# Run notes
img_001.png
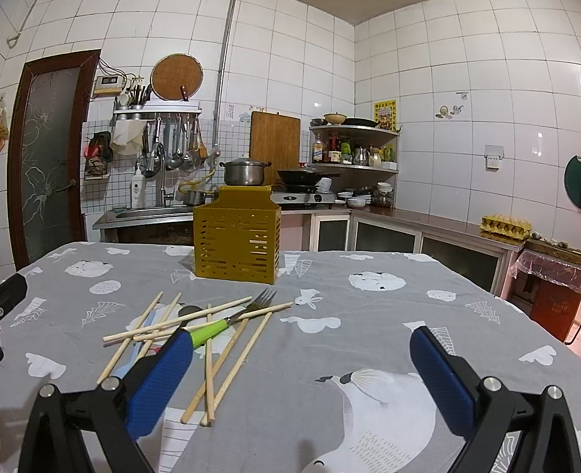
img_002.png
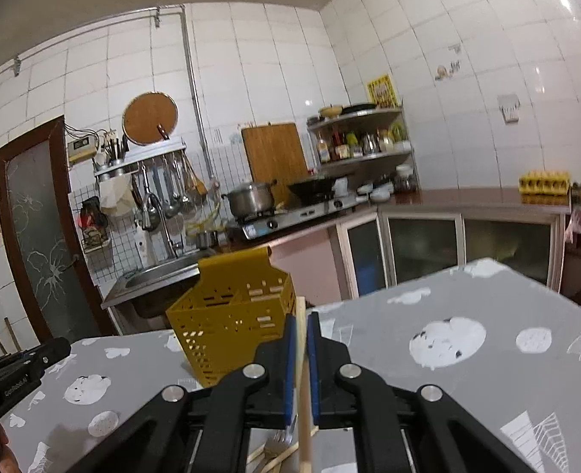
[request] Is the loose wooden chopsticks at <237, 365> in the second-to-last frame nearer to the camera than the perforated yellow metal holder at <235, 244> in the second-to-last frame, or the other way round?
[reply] the loose wooden chopsticks
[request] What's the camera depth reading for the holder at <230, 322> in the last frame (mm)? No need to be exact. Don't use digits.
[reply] two hundred seventy-six millimetres
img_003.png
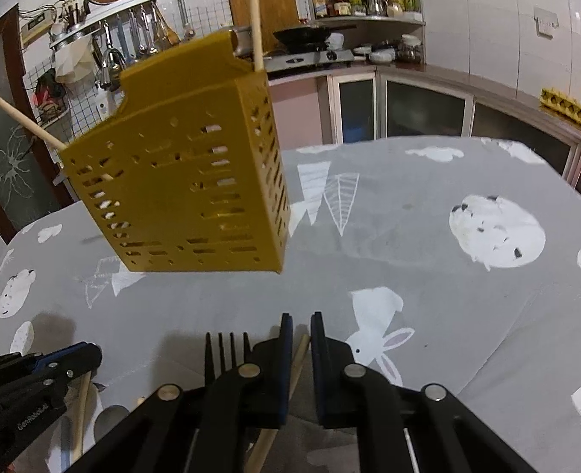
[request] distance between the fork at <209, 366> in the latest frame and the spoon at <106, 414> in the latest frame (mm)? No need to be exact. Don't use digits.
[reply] eighty-four millimetres
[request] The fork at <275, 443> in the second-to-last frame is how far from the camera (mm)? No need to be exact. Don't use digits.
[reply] two hundred three millimetres
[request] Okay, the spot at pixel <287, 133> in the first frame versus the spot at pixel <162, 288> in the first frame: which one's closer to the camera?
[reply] the spot at pixel <162, 288> in the first frame
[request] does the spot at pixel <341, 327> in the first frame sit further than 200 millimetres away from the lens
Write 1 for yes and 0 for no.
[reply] 1
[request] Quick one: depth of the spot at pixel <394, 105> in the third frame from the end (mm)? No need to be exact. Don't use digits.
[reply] one thousand nine hundred forty-two millimetres
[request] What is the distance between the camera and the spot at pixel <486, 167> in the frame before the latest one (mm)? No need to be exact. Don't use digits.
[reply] one thousand two hundred seventy-six millimetres
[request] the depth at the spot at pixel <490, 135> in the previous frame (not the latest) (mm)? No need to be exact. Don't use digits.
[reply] one thousand one hundred eighty millimetres
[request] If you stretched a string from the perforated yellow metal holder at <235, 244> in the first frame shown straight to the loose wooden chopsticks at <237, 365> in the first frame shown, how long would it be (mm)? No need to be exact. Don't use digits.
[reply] two hundred forty-eight millimetres
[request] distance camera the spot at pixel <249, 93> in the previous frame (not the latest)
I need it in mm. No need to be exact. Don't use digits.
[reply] one thousand six hundred eighty-five millimetres
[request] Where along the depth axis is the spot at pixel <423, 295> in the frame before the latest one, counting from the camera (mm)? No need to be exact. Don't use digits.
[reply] four hundred millimetres
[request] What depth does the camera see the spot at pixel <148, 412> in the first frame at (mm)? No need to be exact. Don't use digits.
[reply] sixty-one millimetres
